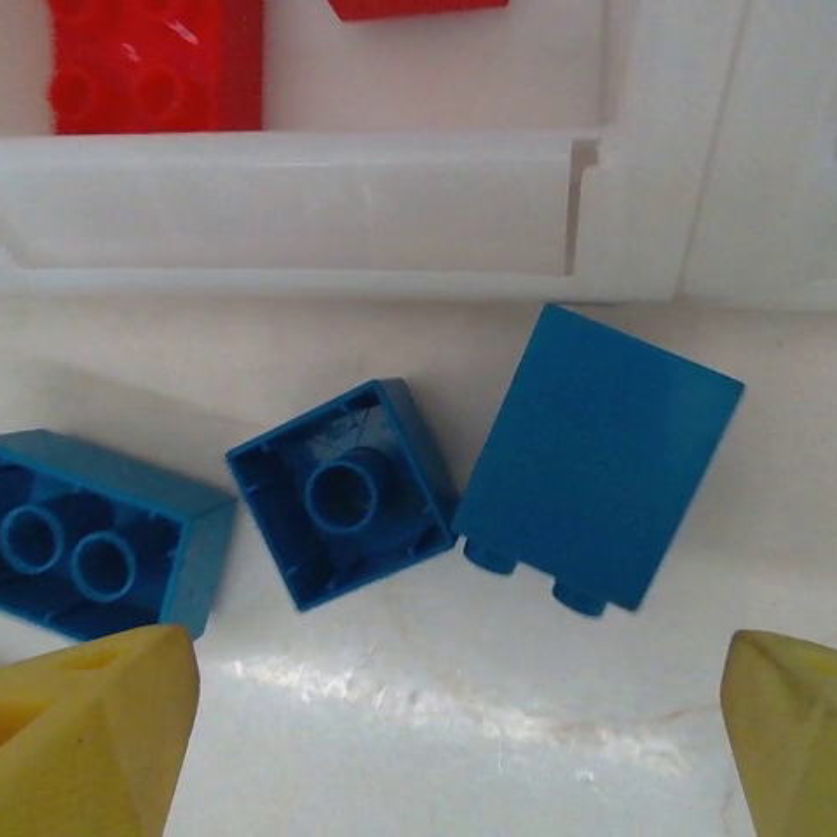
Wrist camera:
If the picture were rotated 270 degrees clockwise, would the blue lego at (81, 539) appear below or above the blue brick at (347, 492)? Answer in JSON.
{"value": "below"}

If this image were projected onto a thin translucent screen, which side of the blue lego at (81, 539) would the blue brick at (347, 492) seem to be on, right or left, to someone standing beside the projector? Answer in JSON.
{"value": "right"}

